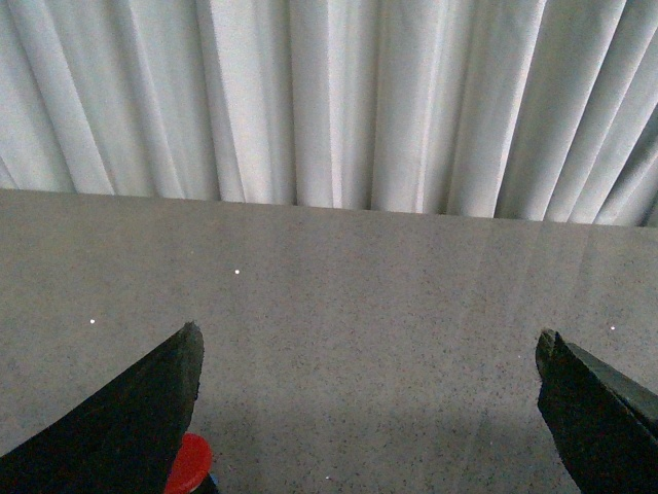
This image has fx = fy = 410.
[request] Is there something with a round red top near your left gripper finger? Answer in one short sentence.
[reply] Yes, something with a round red top is partly in view by your left gripper finger.
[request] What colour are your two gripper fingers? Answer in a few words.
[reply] Black or very dark
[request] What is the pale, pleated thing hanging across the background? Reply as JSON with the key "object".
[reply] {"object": "curtain"}
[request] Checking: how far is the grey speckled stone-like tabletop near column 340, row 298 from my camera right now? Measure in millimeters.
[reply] Roughly 504 mm from the viewpoint.
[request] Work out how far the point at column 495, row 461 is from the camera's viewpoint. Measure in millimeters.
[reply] Somewhere near 322 mm.
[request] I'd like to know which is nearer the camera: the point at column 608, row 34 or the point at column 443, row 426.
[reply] The point at column 443, row 426, I think.
